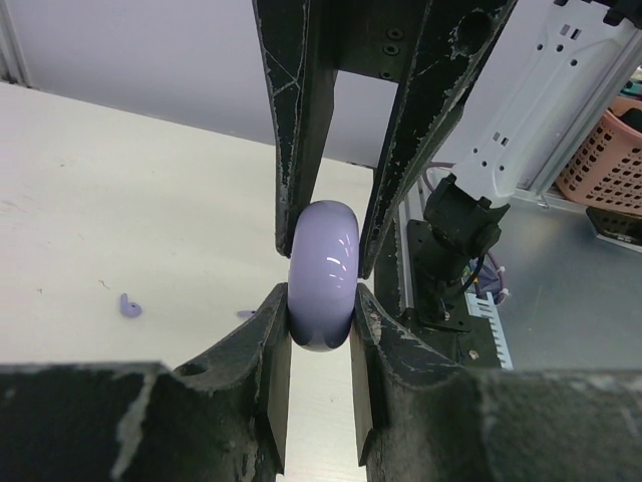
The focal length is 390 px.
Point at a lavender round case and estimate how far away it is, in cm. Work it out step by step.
Location: (324, 260)
Edges: (315, 350), (331, 201)
Apparent size = sqrt((331 - 315)^2 + (350 - 201)^2) = 150 px
Physical size: about 4.6 cm
Distance = focal length * physical size / apparent size = 390 * 4.6 / 150 = 12.0 cm
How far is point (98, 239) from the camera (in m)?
0.466
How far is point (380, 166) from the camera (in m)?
0.113
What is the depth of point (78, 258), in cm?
44.1
